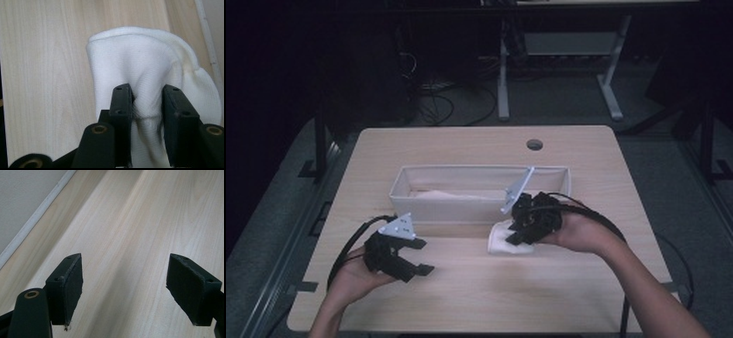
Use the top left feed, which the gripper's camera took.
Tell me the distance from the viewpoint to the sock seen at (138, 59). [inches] The sock seen at (138, 59) sits about 3.8in away.
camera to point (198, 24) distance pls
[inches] That's 8.6in.
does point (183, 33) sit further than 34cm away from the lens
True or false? False.
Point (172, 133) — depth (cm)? About 7.7cm from the camera.
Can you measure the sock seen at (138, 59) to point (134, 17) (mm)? 149mm or so.
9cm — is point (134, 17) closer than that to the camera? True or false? False.
